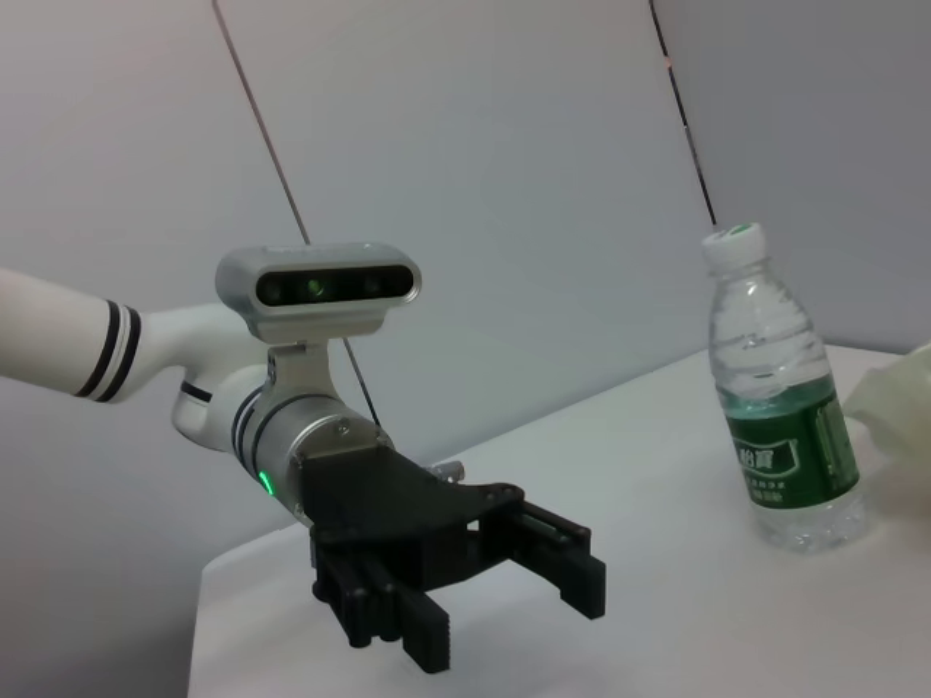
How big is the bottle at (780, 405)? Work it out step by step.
Real size ≈ 18.3 cm
Opposite edges: (730, 228), (821, 548)
Size in pixels = √((821 − 730)² + (548 − 228)²) = 333 px
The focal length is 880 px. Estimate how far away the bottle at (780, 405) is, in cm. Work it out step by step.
Distance from the camera = focal length × real size ÷ size in pixels = 880 × 18.3 ÷ 333 = 48.4 cm
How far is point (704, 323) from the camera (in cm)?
94.8
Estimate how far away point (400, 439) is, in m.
0.887
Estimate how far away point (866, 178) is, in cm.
70.1
